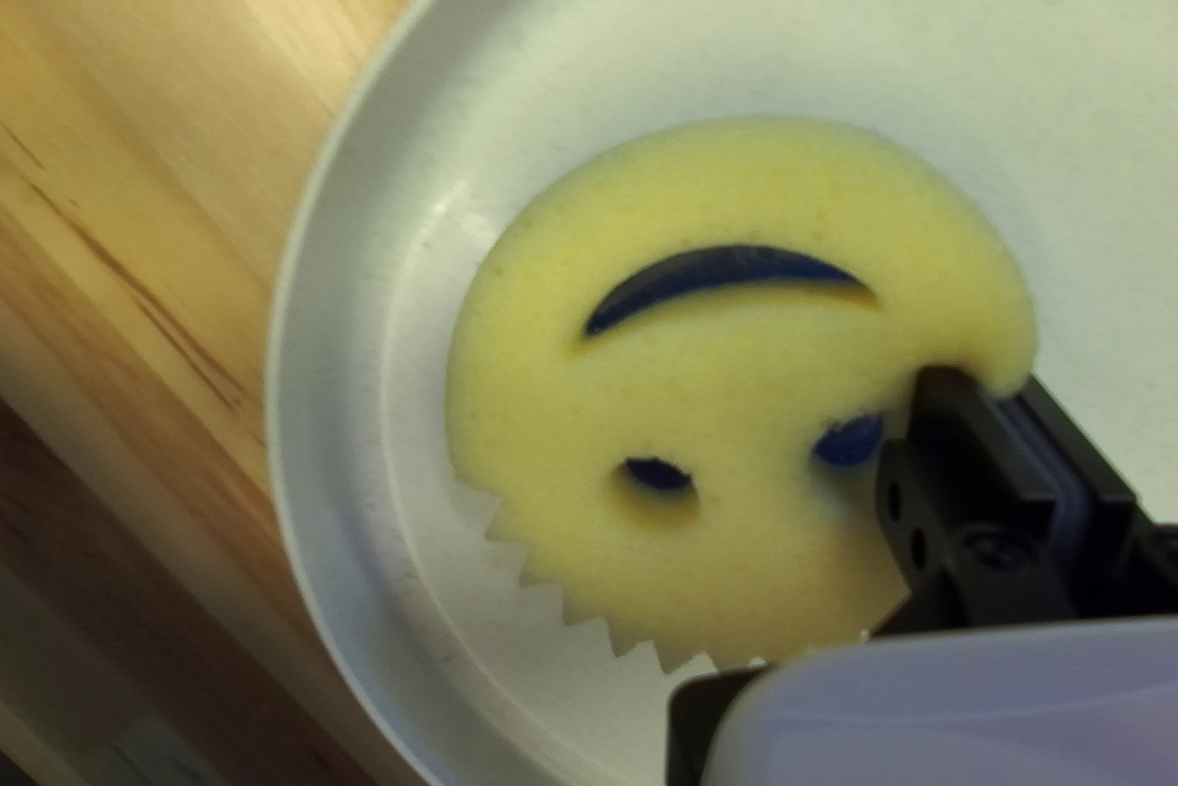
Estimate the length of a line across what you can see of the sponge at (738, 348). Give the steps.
Actual span ~ 10.0 cm
Endpoints: (587, 617), (861, 130)
Span in the image = sqrt((861 - 587)**2 + (617 - 130)**2) = 559 px
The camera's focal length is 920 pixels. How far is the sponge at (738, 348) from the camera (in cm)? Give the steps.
Depth = focal length * actual span / span in the image = 920 * 10.0 / 559 = 16.5 cm
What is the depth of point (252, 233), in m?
0.196
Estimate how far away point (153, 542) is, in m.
0.226
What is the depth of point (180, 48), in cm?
18.4
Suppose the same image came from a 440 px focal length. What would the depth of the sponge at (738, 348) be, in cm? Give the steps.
Depth = focal length * actual span / span in the image = 440 * 10.0 / 559 = 7.9 cm
